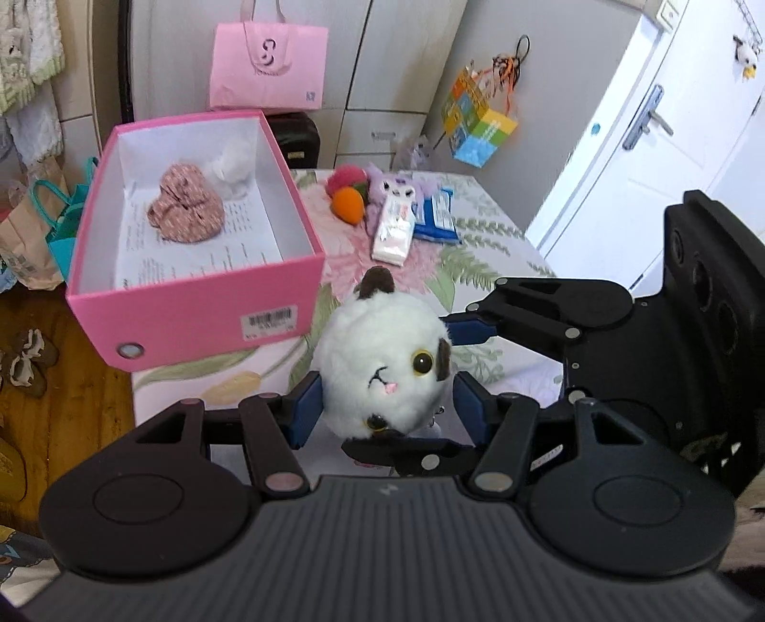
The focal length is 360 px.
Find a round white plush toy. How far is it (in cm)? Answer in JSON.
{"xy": [381, 357], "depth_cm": 14.0}
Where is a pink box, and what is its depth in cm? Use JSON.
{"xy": [149, 301], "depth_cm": 20.8}
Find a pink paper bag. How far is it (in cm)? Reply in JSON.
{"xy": [269, 68], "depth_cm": 76.2}
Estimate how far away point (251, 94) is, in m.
0.775
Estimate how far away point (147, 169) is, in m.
0.374
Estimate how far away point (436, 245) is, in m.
0.487
